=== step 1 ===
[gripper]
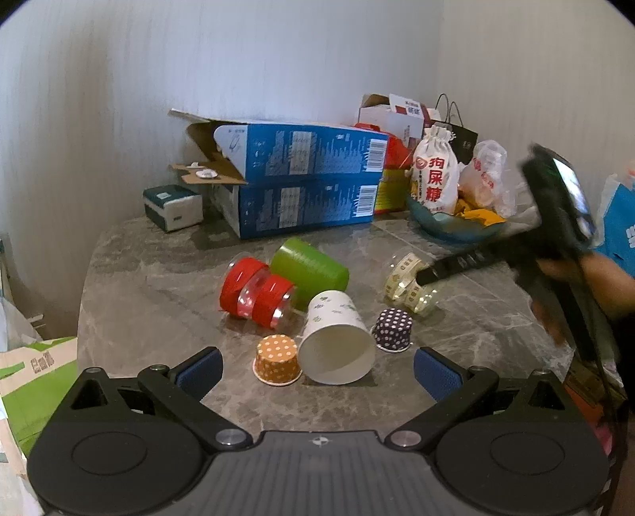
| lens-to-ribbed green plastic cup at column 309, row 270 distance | 34.1 cm |
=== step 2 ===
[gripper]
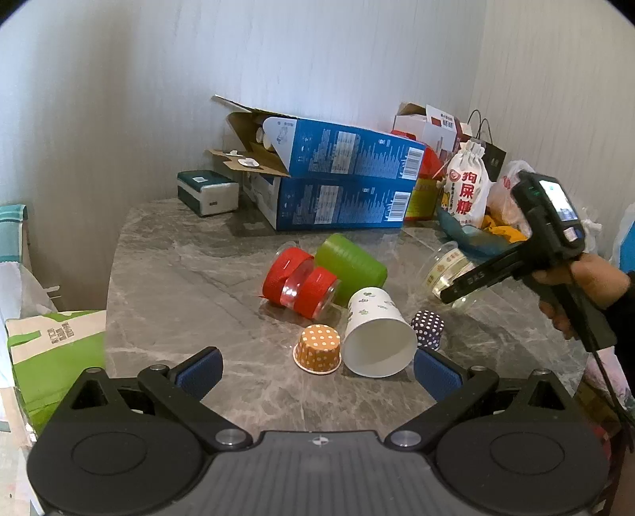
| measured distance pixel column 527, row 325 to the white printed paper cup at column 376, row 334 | 33.0 cm |
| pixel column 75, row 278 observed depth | 57.3 cm |
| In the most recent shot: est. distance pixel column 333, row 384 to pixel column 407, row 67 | 91.1 cm |
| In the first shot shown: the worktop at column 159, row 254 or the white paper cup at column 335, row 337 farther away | The worktop |
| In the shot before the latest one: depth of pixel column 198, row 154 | 60.7 cm |
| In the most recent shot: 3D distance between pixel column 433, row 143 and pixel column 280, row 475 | 90.9 cm |
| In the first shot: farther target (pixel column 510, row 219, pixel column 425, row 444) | Pixel column 510, row 219 |
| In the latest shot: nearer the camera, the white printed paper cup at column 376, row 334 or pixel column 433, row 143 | The white printed paper cup at column 376, row 334 |
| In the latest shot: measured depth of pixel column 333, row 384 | 26.6 cm |
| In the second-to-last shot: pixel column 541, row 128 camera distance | 63.9 cm |
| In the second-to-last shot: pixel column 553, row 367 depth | 29.3 cm |
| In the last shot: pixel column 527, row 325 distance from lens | 39.8 cm |
